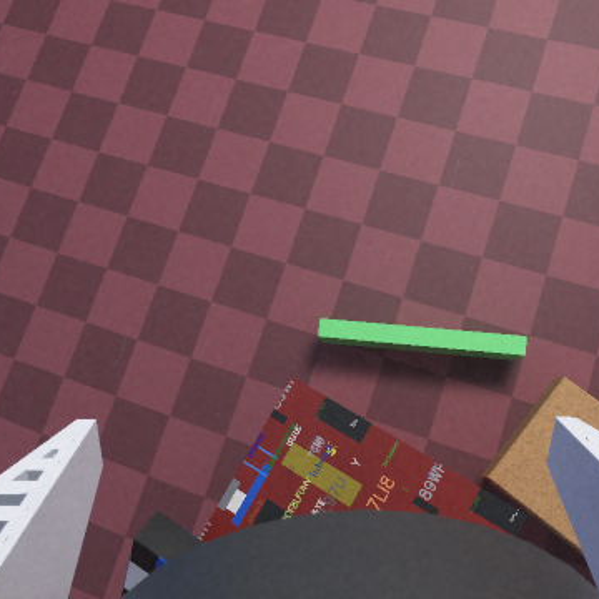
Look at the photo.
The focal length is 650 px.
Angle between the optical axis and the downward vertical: 14 degrees
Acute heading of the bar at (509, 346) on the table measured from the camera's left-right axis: 6 degrees
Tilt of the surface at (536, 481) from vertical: 90 degrees
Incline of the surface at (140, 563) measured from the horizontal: 45 degrees
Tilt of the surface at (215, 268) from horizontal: 0 degrees
